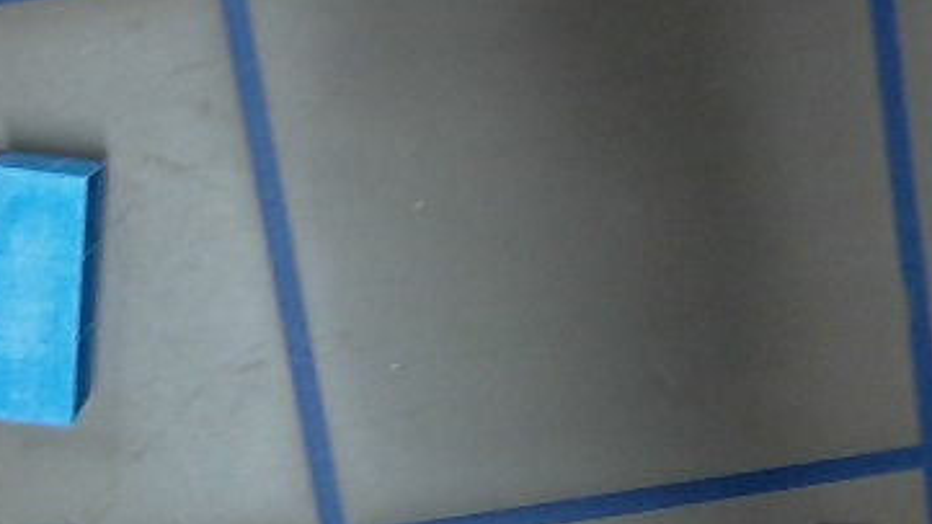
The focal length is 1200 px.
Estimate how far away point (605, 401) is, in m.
0.47
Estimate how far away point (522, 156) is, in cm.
45.7
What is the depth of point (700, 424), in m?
0.47
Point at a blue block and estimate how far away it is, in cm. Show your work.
Position in the image: (19, 285)
Opposite edges: (2, 419), (18, 157)
Size in the image = sqrt((18 - 2)^2 + (419 - 157)^2) = 262 px
True size ≈ 9.6 cm
Distance from the camera = focal length * true size / size in the image = 1200 * 9.6 / 262 = 44.0 cm
